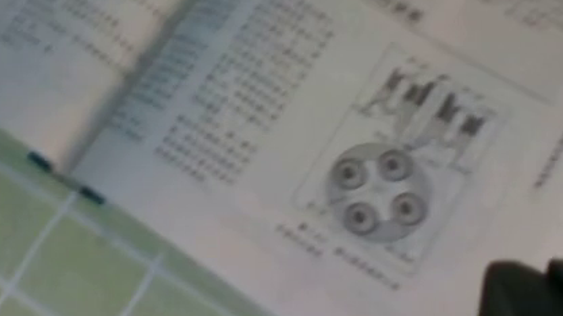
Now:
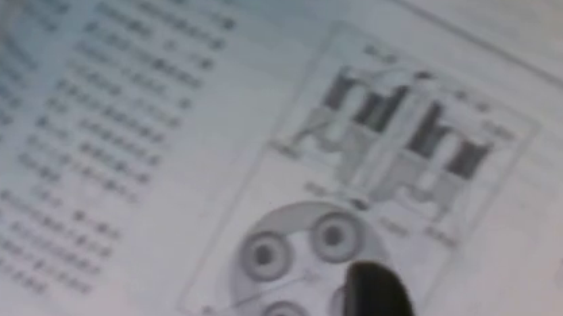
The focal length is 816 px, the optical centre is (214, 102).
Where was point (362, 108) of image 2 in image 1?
[408, 91]
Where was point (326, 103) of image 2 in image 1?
[386, 86]
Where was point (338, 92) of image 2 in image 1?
[393, 81]
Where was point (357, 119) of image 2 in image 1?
[405, 97]
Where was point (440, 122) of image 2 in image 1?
[455, 103]
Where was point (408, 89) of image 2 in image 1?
[434, 83]
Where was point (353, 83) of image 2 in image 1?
[402, 77]
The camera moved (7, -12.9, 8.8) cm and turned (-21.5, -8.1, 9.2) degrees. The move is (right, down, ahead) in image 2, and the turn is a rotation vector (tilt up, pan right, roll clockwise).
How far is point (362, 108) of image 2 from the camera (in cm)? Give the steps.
Match in image 1: (408, 91)
Lens distortion: small
With the camera's turn undone = (408, 91) rotated by (21.5, 8.1, -9.2) degrees = (528, -287)
Parallax in y = -287 − 108 = -395 px
Pixels from centre = -287 − 102 = -389 px
Depth = (focal length × move down − pixels from centre × move ahead) / parallax = (816 × (-12.9) − (-389) × 8.8) / (-395) = (-10526.4 − (-3423.2)) / (-395) = -7103.2 / (-395) = 18.0 cm
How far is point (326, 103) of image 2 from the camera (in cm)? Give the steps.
Match in image 1: (386, 86)
Lens distortion: small
With the camera's turn undone = (386, 86) rotated by (21.5, 8.1, -9.2) degrees = (502, -288)
Parallax in y = -288 − 103 = -391 px
Pixels from centre = -288 − 102 = -390 px
Depth = (focal length × move down − pixels from centre × move ahead) / parallax = (816 × (-12.9) − (-390) × 8.8) / (-391) = (-10526.4 − (-3432)) / (-391) = -7094.4 / (-391) = 18.1 cm
